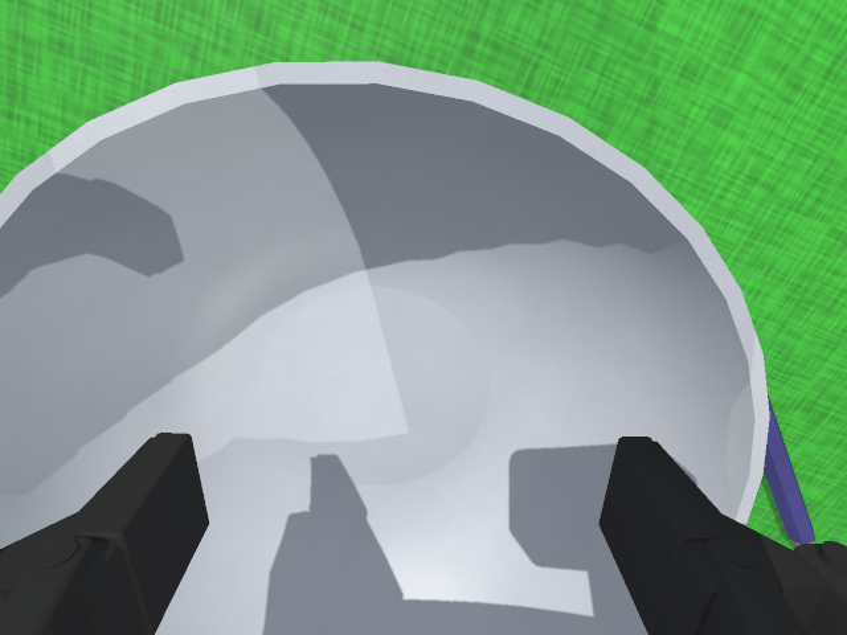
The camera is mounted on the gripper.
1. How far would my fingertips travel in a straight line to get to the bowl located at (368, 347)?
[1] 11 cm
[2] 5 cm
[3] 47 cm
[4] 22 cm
2
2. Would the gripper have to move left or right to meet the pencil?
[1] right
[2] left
1
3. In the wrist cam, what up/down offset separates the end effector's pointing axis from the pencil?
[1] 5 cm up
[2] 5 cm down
2
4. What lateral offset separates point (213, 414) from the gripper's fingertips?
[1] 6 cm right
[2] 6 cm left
2
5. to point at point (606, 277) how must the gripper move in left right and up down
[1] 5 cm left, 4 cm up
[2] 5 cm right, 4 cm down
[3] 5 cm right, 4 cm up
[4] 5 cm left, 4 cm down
3
